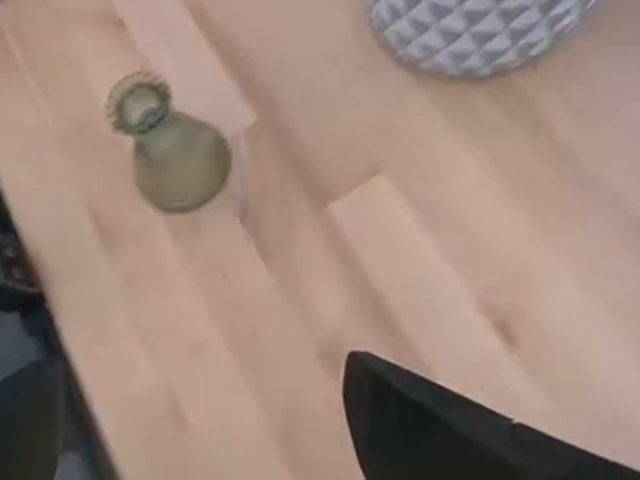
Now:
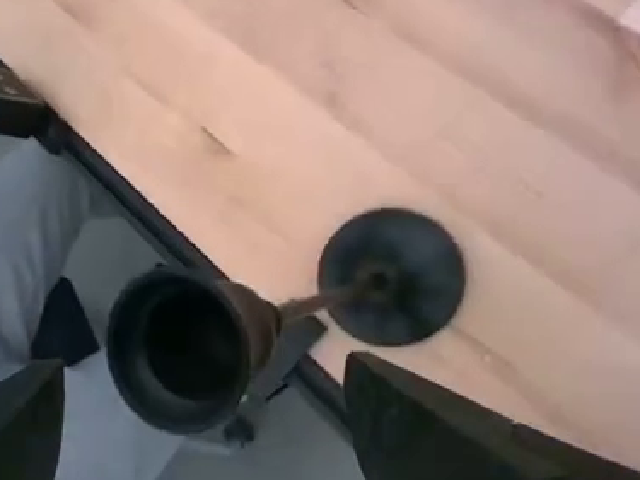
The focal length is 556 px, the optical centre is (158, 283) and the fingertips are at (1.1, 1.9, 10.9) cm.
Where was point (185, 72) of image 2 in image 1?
[174, 338]
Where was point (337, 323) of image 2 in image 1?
out of view
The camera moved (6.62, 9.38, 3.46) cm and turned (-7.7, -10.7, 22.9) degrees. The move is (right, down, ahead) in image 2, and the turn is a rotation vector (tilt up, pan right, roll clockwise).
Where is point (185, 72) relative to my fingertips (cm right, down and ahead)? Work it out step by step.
In image 1: (174, 338)
Lens distortion: small
Without the rotation = (174, 338) rotated by (7.7, 10.7, -22.9) degrees = (283, 234)
Shift in y = 234 - 72 = 162 px
Pixels from centre = 234 - 283 = -49 px
Depth = (focal length * move down - pixels from centre * move ahead) / shift = (556 * 9.38 - (-49) * 3.46) / 162 = (5215.28 - (-169.54)) / 162 = 5384.82 / 162 = 33.2 cm
Right of the camera = (x - centre x) * depth / focal length = (185 - 158) * 33.2 / 556 = 1.6 cm
Down from the camera = (y - centre y) * depth / focal length = (72 - 283) * 33.2 / 556 = -12.6 cm
Offset = (right, down, depth) - fingertips = (1.6, -12.6, 33.2) - (1.1, 1.9, 10.9) = (0.5, -14.5, 22.3) cm
Between the fingers? no
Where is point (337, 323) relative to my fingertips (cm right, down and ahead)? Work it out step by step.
In image 1: out of view, so can't triangulate
Estimated depth ~ 28.9 cm
Right of the camera = (x - centre x) * depth / focal length = (337 - 158) * 28.9 / 556 = 9.3 cm
Down from the camera = (y - centre y) * depth / focal length = (323 - 283) * 28.9 / 556 = 2.1 cm
Offset = (right, down, depth) - fingertips = (9.3, 2.1, 28.9) - (1.1, 1.9, 10.9) = (8.2, 0.2, 18.0) cm
Between the fingers? no
